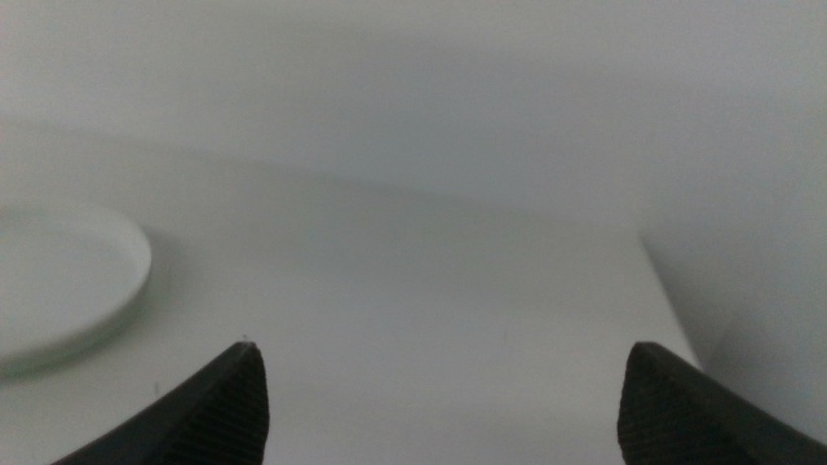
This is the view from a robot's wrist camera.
How far are the fingers' ends from the bowl seen at <58, 291>? A rough figure will do. Don't use digits. Answer: three hundred seventy-five millimetres
